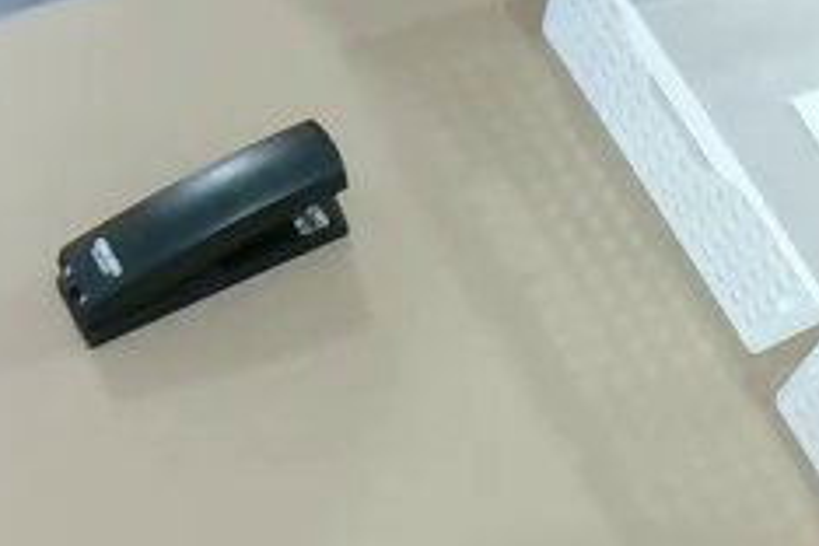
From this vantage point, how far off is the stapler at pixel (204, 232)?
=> 46 centimetres
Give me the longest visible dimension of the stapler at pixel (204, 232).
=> 12 centimetres
